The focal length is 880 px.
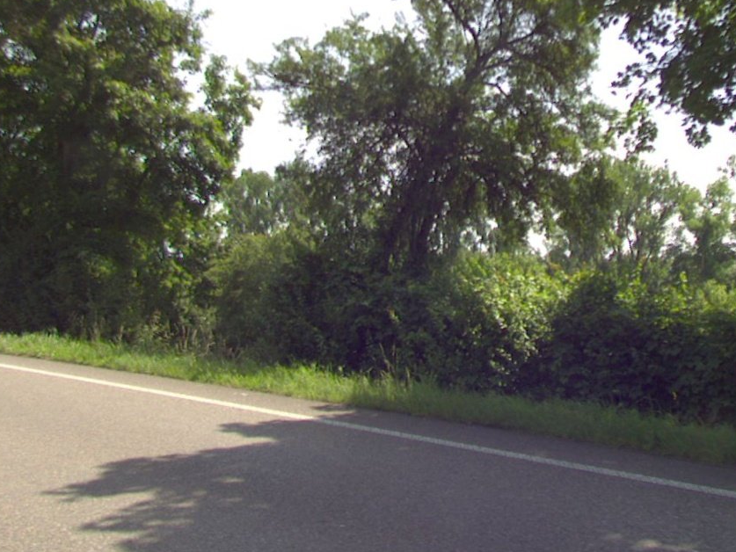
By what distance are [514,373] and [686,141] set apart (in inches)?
139

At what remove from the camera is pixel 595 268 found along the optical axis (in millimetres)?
10058

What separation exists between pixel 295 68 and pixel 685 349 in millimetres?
7055

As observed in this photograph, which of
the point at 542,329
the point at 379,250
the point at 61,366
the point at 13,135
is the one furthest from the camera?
the point at 13,135

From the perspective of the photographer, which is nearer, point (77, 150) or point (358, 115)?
point (358, 115)

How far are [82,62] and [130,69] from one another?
4.32 ft

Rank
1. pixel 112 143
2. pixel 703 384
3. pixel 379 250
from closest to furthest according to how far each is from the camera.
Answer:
pixel 703 384 → pixel 379 250 → pixel 112 143

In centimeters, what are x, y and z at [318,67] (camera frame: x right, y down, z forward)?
(-73, -303, 1304)

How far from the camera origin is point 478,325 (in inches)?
429

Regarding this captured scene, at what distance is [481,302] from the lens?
10.8m

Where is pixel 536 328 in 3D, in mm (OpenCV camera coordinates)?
(1987, 599, 10251)

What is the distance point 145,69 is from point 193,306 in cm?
3176

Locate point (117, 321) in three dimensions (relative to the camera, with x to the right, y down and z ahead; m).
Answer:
(-4.70, 0.82, 16.84)

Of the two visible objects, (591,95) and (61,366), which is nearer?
(61,366)

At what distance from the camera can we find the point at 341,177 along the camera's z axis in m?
13.4

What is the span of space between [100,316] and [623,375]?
10.5 metres

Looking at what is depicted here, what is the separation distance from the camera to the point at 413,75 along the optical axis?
14110mm

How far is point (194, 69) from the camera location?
18.8 metres

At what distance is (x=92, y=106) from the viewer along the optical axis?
17216 mm

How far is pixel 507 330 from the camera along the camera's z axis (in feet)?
34.3

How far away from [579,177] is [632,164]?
15.3 ft

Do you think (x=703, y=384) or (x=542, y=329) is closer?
(x=703, y=384)

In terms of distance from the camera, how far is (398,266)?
516 inches
